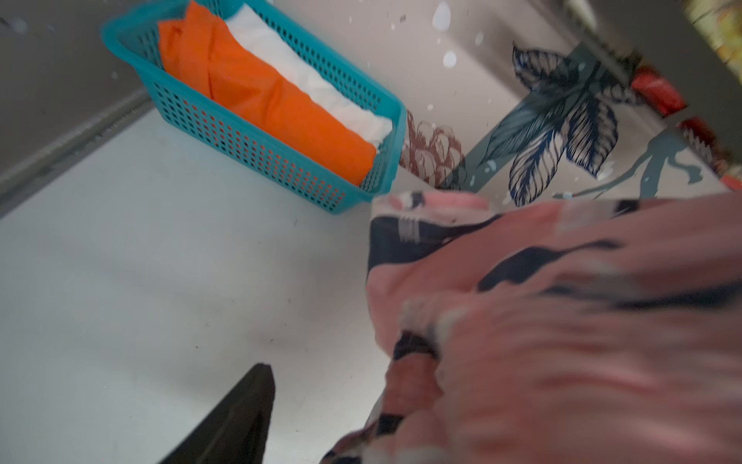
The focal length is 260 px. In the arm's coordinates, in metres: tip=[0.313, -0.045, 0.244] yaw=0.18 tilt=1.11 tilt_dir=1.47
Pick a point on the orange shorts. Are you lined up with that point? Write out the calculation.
Orange shorts: pixel (281, 109)
Spot straight below the gripper: (258, 393)
Offset right in the picture ≈ -0.048 m, after correcting for the viewing angle (in raw pixels, the point is right of the landing spot)
Offset up in the picture ≈ 0.318 m
Picture right, in the arm's axes = (cos(yaw), sin(yaw)) = (cos(0.18), sin(0.18)) = (0.984, 0.179)
Picture up, in the arm's axes = (-sin(yaw), cos(yaw)) = (-0.179, 0.984)
Move = offset right × picture right + offset up × picture up = -0.048 × (0.984, 0.179) + 0.318 × (-0.179, 0.984) = (-0.104, 0.304) m
New position = tip + move = (0.313, -0.045) + (-0.104, 0.304) = (0.209, 0.259) m
Length of the move = √((-0.104)² + 0.304²) = 0.321 m
Lined up (within 0.02 m)? 0.321 ≥ 0.02, so no
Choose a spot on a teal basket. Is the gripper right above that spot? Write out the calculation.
Teal basket: pixel (249, 144)
Spot straight below the gripper: (258, 393)
Offset right in the picture ≈ -0.074 m
Offset up in the picture ≈ 0.255 m
Picture right, in the arm's axes = (cos(yaw), sin(yaw)) = (cos(0.18), sin(0.18)) = (0.984, 0.179)
Picture up, in the arm's axes = (-sin(yaw), cos(yaw)) = (-0.179, 0.984)
Move = offset right × picture right + offset up × picture up = -0.074 × (0.984, 0.179) + 0.255 × (-0.179, 0.984) = (-0.118, 0.238) m
New position = tip + move = (0.313, -0.045) + (-0.118, 0.238) = (0.195, 0.193) m
Length of the move = √((-0.118)² + 0.238²) = 0.266 m
Lined up (within 0.02 m)? 0.266 ≥ 0.02, so no
